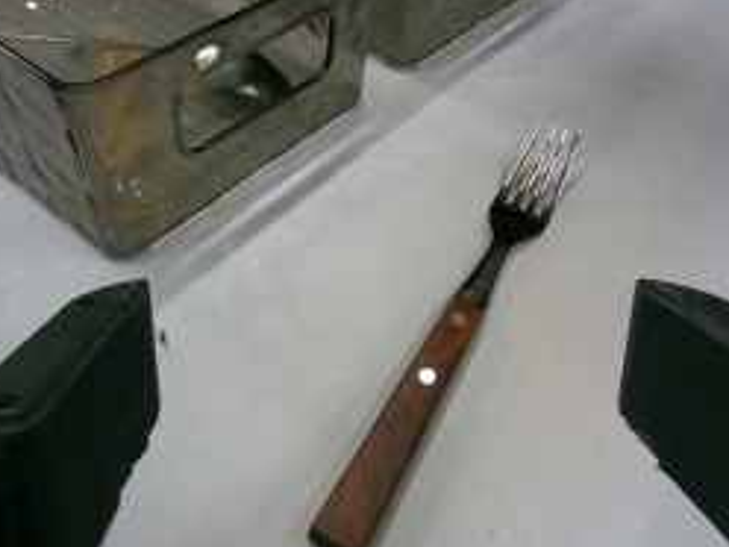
what depth is the point at [130, 333] at
=> about 0.086m
Which one is deeper in the image, the point at [195, 166] or the point at [86, 98]?
=> the point at [195, 166]
0.1m — is the fork seen at [445, 360] closer than that to the camera? (yes/no)
=> no
